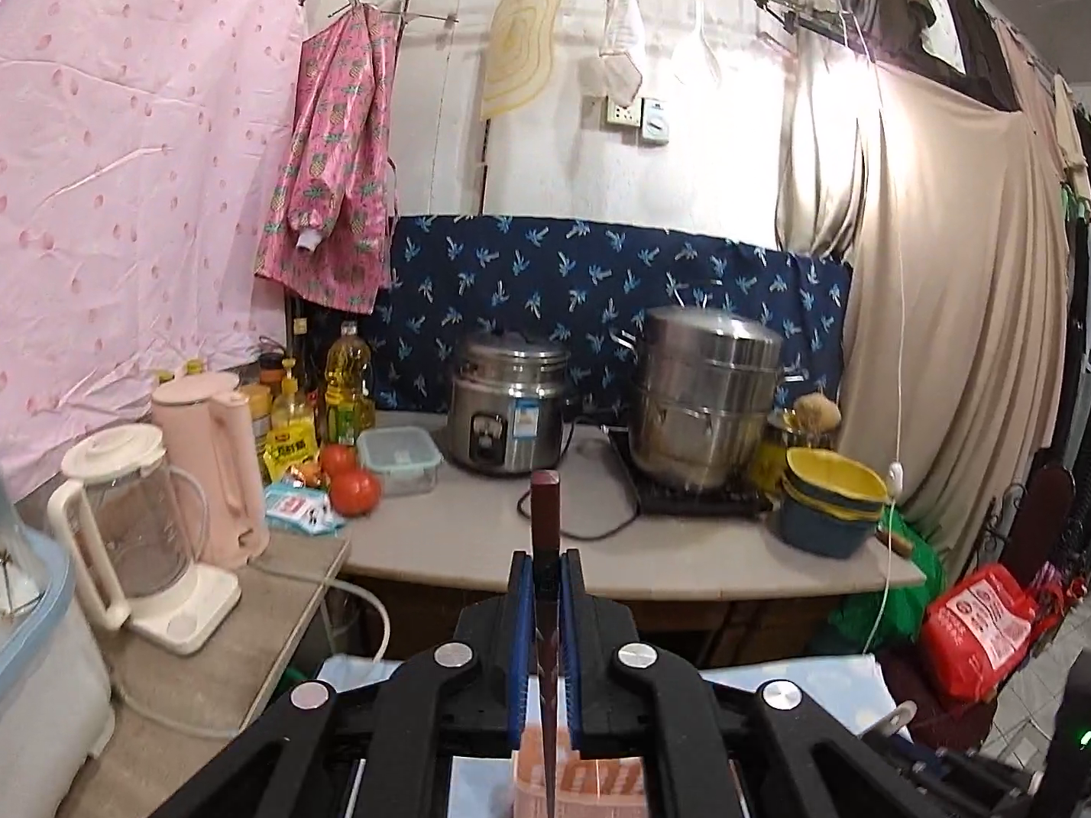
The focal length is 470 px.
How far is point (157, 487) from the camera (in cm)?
36.9
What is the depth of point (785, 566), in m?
0.718
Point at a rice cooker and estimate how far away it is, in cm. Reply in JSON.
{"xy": [508, 382], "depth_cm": 85.6}
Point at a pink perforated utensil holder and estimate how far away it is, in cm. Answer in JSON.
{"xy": [602, 802], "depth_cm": 24.7}
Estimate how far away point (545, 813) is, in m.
0.267
